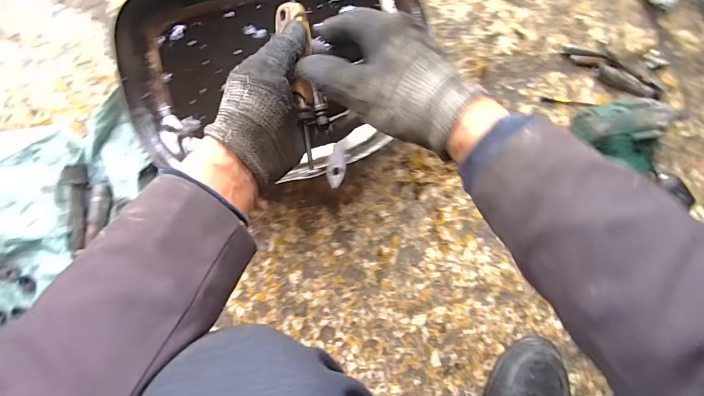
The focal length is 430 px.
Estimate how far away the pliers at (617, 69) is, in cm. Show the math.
Edge pixels: (571, 44), (654, 99)
Real span across the view ≈ 13.8 cm
Apparent span = sqrt((654 - 571)^2 + (99 - 44)^2) = 100 px
Depth = focal length * real span / apparent span = 430 * 13.8 / 100 = 59.3 cm
